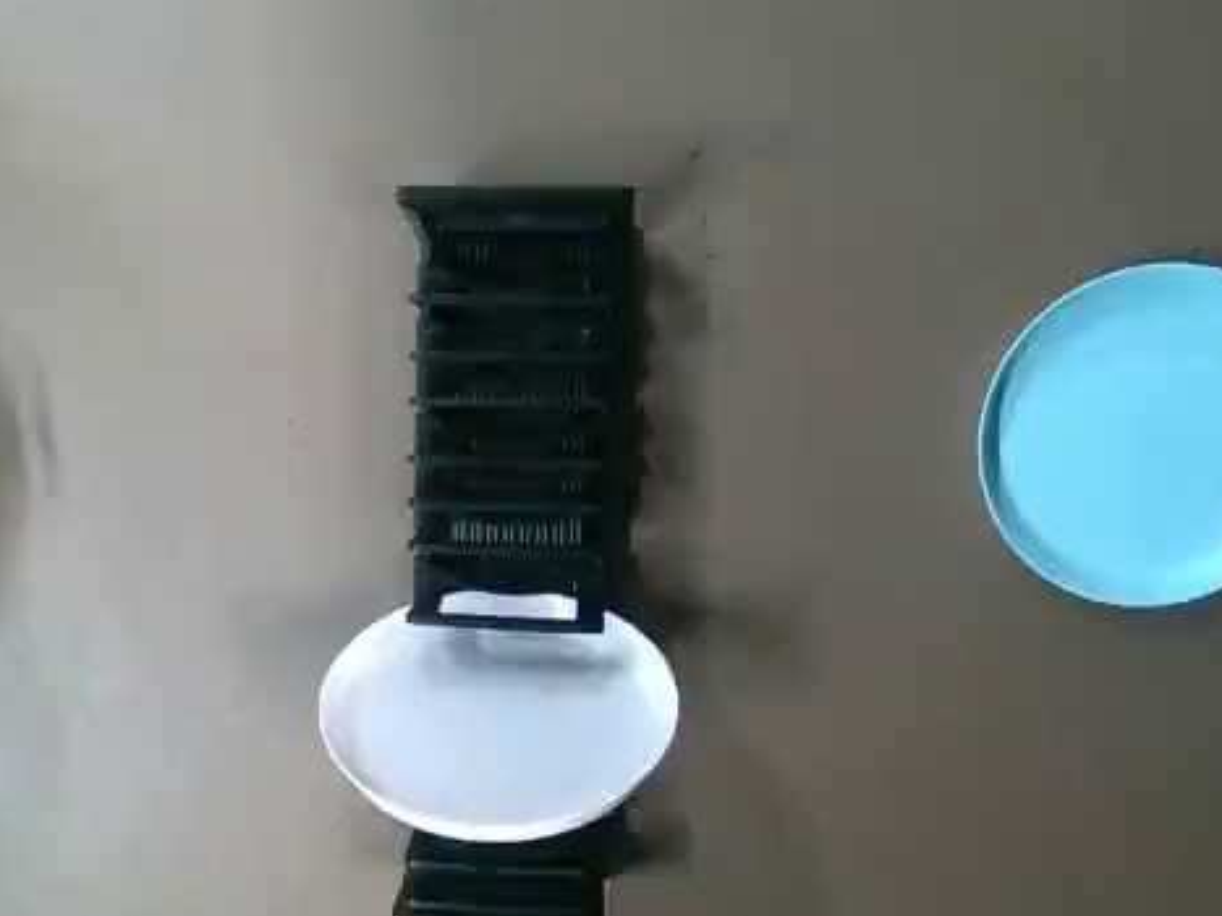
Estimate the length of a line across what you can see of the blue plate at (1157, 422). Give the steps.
True size ~ 18.6 cm
Opposite edges: (1156, 263), (1156, 605)
Size in the image = 605 - 263 = 342 px
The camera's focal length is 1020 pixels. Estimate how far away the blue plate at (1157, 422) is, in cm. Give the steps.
Depth = focal length * true size / size in the image = 1020 * 18.6 / 342 = 55.5 cm
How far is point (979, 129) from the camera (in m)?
0.544
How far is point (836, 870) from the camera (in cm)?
61.6
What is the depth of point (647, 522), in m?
0.594
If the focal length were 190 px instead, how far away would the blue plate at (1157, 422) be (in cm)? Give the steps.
Depth = focal length * true size / size in the image = 190 * 18.6 / 342 = 10.3 cm
